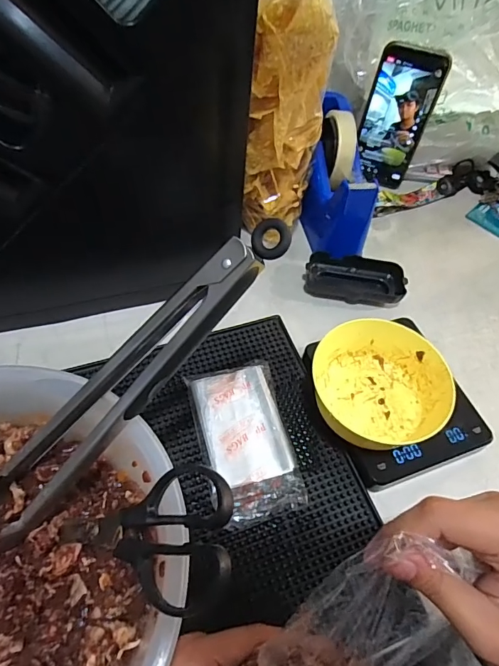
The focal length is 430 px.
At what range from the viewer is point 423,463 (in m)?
0.370

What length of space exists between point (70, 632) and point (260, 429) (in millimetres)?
190

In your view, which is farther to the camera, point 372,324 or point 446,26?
point 446,26

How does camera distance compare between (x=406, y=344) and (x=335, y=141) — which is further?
(x=335, y=141)

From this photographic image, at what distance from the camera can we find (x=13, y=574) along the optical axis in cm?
28.6

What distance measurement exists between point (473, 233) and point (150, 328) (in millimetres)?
498

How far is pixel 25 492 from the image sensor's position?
304 mm

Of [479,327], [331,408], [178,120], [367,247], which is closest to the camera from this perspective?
[178,120]

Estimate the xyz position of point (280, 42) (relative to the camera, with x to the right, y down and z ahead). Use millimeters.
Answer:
(24, -230, 337)

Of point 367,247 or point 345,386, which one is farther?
point 367,247

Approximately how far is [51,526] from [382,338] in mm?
314

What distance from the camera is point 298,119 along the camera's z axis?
421mm

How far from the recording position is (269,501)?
1.152 feet

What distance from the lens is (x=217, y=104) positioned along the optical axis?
306mm

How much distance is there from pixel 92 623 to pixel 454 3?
0.712m

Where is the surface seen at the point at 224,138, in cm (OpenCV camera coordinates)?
(-1.9, -14.8, 32.5)

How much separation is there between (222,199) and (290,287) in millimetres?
166

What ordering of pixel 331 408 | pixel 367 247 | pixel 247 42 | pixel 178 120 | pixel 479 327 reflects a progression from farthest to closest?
pixel 367 247 → pixel 479 327 → pixel 331 408 → pixel 178 120 → pixel 247 42

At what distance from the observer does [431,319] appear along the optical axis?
0.486 m

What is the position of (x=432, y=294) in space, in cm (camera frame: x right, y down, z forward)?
(21.7, -4.5, 50.6)

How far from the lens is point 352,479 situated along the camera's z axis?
0.372 meters

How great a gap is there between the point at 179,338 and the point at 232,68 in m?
0.190

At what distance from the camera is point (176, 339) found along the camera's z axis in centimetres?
24.3
